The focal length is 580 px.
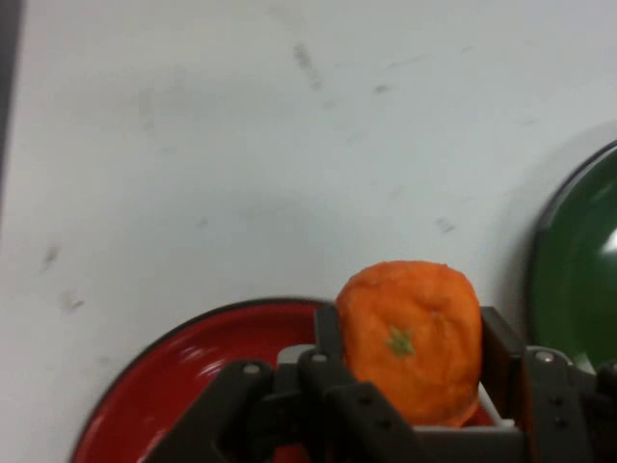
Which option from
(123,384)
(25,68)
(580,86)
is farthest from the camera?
(25,68)

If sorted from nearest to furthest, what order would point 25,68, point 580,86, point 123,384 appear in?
point 123,384 → point 580,86 → point 25,68

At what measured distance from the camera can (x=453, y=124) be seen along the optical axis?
37.2cm

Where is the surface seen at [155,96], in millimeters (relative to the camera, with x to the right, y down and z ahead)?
(-107, -94, 410)

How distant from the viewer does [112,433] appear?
31.8cm

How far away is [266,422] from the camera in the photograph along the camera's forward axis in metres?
0.130

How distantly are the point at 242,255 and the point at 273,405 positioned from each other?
0.242 metres

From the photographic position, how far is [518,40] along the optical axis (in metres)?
0.382

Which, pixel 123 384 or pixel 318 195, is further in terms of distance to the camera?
pixel 318 195

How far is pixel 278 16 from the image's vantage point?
0.415m

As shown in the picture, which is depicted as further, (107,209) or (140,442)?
(107,209)

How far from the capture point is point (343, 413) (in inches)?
4.18

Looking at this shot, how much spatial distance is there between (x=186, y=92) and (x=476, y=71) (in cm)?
19.6

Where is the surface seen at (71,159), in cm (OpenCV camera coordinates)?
(-16.3, -4.9, 40.5)

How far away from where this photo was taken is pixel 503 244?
0.346 meters

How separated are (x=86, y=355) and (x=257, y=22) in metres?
0.252

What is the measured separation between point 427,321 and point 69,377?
0.910ft

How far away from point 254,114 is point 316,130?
4.5cm

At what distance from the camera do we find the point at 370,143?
376 millimetres

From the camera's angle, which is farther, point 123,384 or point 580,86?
point 580,86

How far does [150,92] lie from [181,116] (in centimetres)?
3.1

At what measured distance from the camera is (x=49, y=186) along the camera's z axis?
0.402 meters

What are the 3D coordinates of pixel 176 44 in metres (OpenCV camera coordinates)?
(-0.095, -0.133, 0.420)
